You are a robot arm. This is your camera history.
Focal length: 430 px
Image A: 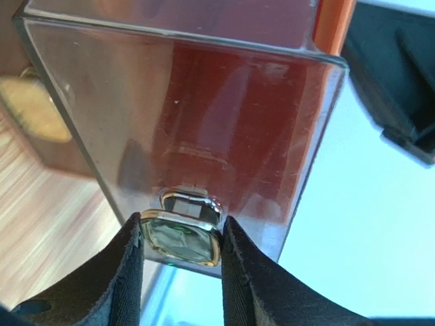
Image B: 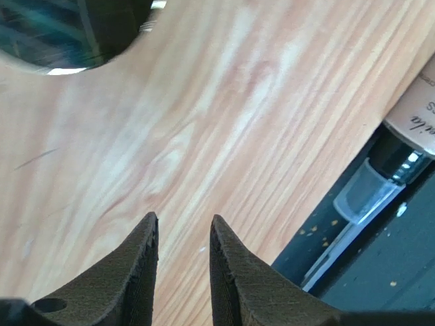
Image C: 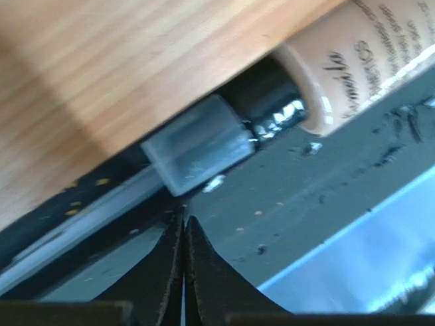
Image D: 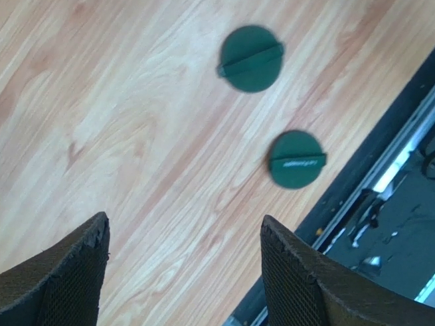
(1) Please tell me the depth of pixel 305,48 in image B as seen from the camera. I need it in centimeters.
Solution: 16.2
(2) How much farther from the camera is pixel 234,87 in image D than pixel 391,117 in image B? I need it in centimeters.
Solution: 17.7
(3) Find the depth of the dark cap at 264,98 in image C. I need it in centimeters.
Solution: 12.1
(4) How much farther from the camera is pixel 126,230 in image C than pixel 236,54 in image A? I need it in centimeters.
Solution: 6.2
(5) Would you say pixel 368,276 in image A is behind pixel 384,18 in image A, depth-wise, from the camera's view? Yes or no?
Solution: Yes
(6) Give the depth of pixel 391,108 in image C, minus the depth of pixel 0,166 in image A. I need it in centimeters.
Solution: -3.8
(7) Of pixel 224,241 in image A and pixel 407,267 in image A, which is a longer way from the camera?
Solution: pixel 407,267 in image A
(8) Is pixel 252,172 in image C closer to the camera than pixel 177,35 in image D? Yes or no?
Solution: Yes
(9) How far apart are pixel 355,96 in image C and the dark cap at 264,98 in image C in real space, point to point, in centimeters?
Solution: 2.5
